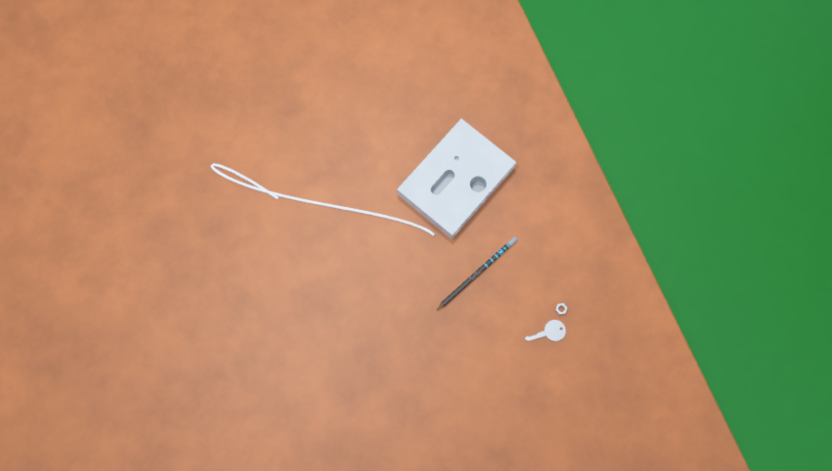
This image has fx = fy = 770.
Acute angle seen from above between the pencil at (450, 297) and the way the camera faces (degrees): 49
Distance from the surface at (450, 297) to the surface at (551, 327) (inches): 5.2
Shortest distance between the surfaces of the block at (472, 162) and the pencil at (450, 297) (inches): 2.0
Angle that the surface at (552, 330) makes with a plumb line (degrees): 90
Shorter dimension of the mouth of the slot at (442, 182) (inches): 0.6
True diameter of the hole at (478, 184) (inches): 0.9
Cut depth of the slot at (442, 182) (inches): 0.7
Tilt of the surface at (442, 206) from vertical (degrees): 90
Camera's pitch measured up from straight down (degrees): 14
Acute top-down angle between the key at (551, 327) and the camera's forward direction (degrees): 58
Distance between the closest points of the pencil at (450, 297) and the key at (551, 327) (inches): 3.8
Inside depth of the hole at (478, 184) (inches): 0.8
